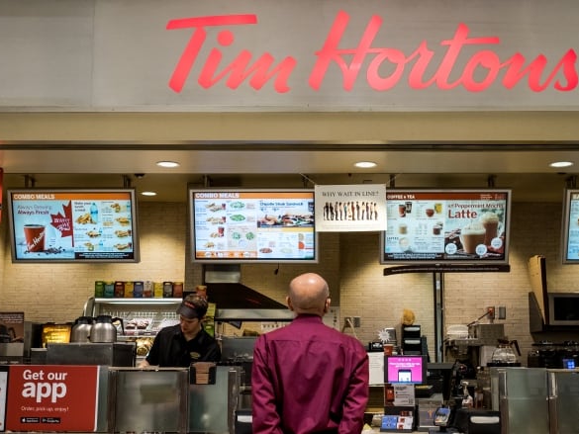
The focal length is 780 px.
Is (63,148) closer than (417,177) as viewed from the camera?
Yes

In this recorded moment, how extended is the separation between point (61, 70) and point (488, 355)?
22.0 feet

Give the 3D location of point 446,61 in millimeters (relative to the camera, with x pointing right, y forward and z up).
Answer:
(1112, 5455, 1098)

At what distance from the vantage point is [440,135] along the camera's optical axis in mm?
5480

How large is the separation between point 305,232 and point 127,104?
2.00m

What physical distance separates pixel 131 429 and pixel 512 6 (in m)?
3.90

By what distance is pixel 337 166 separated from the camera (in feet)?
20.8

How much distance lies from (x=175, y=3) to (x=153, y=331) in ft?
15.4

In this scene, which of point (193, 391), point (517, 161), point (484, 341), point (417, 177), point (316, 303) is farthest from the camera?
point (484, 341)

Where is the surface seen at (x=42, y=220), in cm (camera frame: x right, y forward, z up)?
(-217, 688, -3)

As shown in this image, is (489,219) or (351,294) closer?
(489,219)

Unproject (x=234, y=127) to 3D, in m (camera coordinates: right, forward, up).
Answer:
(-0.39, 5.55, 0.64)

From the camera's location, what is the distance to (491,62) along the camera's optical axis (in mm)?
5445

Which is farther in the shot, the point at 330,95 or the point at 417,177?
the point at 417,177

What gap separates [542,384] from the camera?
5000mm

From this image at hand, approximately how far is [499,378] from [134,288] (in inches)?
210

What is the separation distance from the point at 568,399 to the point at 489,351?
17.1ft

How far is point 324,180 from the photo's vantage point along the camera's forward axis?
899 centimetres

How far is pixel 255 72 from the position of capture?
550cm

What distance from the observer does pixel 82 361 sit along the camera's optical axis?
5294 mm

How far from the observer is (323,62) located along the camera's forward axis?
5472 millimetres

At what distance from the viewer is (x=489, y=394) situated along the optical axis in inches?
200

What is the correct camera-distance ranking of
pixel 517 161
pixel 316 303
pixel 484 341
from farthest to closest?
pixel 484 341
pixel 517 161
pixel 316 303
